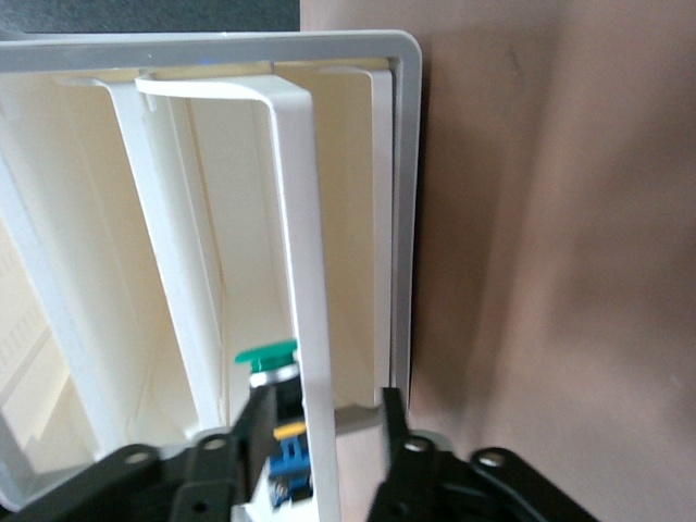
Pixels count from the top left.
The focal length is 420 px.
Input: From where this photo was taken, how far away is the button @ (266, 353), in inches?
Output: 8.7 in
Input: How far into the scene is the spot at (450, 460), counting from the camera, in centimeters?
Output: 11.8 cm
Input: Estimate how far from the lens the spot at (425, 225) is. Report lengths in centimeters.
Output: 26.6 cm
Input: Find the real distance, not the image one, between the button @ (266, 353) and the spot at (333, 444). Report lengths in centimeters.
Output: 5.8 cm
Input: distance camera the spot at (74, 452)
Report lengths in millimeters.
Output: 312 mm
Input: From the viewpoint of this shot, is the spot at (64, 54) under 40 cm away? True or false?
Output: True
